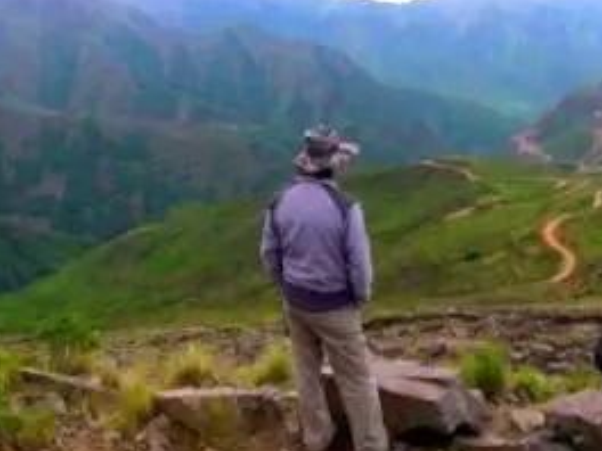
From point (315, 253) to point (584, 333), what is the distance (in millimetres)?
32283

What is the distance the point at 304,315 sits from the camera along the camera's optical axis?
1130cm

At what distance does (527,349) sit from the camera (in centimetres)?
3391

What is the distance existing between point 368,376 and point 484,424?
4.93ft

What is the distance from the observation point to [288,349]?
13953 mm

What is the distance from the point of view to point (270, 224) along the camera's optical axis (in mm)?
11380

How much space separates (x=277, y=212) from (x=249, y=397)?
77.3 inches

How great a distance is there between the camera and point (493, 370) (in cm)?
1388

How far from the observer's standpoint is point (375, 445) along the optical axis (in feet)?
37.3

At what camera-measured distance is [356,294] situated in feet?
36.6

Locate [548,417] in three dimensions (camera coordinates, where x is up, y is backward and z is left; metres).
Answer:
(-1.72, -11.83, -2.16)

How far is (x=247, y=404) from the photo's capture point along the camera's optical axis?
12306 mm

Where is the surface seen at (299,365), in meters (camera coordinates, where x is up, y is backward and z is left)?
(-1.16, -11.60, -0.03)

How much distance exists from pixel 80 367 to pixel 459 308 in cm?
5533

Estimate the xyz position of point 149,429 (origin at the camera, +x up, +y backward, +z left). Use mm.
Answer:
(-1679, -11893, 1162)

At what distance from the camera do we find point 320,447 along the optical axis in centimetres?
1168
